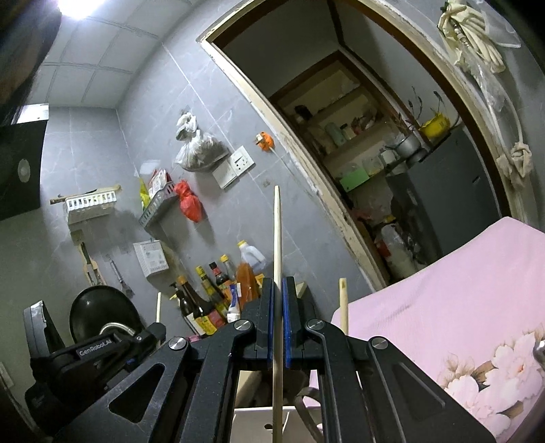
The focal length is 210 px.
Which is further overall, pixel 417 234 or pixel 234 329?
pixel 417 234

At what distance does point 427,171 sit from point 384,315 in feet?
2.772

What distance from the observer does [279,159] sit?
68.9cm

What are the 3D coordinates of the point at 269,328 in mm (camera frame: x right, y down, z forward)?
(-2, 43, 84)

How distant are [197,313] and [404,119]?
2018mm

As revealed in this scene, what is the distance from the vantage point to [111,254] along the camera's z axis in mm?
688

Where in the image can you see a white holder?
[255, 414]

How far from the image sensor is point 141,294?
28.38 inches

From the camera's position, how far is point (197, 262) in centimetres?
93.3

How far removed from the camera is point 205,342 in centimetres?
7.4

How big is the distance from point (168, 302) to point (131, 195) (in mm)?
581

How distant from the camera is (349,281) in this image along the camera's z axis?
69.3 cm

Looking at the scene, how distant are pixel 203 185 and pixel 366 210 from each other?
1.392 metres

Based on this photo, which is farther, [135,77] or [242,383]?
[135,77]

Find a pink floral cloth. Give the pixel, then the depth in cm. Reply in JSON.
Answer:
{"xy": [443, 300], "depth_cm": 22.8}

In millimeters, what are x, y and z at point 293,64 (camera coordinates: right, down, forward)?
(191, -1650, 1601)

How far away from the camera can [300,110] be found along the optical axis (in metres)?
1.787

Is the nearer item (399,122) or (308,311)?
(308,311)

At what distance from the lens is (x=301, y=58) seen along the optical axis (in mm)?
1551
